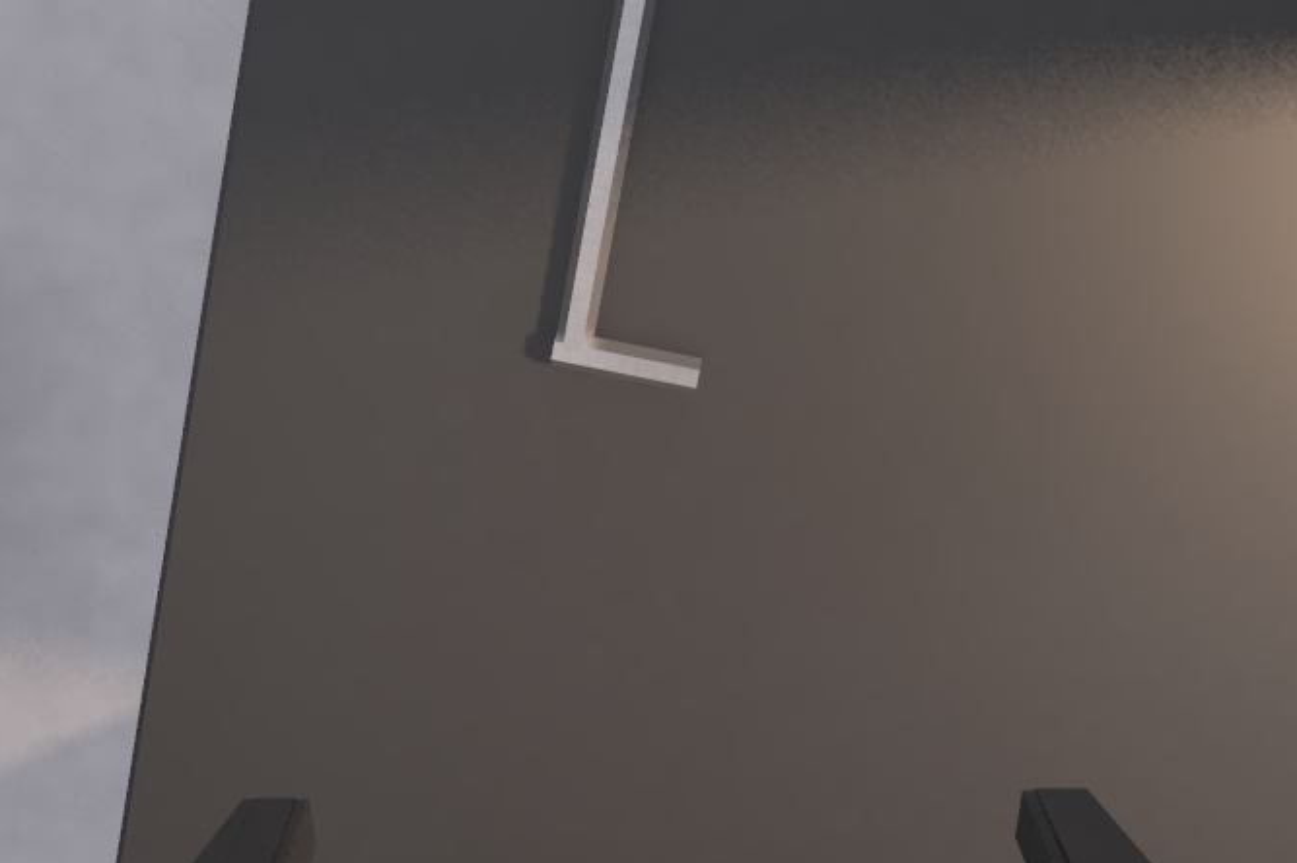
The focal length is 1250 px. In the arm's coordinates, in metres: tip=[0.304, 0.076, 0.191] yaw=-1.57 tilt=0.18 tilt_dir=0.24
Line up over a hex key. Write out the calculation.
Hex key: at (601, 220)
Going straight down, the gripper lands at: (683, 403)
Offset right in the image: about -0.017 m
Offset up in the image: about 0.040 m
Image right, in the arm's axes = (cos(yaw), sin(yaw)) = (cos(-1.57), sin(-1.57)) = (0.001, -1.000)
Image up, in the arm's axes = (-sin(yaw), cos(yaw)) = (1.000, 0.001)
Move = offset right * image right + offset up * image up = -0.017 * (0.001, -1.000) + 0.040 * (1.000, 0.001) = (0.040, 0.017) m
Goal = tip + move = (0.304, 0.076) + (0.040, 0.017) = (0.344, 0.093) m
Distance to move = sqrt(0.040^2 + 0.017^2) = 0.043 m
Lined up before the move (within 0.02 m)? 0.043 >= 0.02, so no
